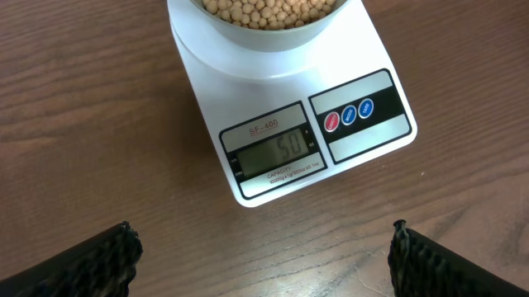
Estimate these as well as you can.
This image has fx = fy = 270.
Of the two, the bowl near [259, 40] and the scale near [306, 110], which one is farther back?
the scale
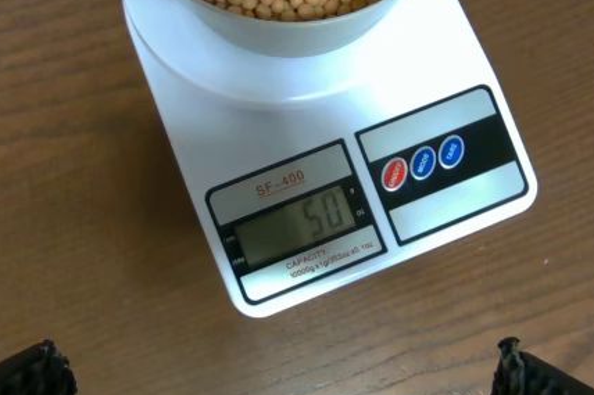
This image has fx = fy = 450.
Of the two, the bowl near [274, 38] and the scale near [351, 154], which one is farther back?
the scale
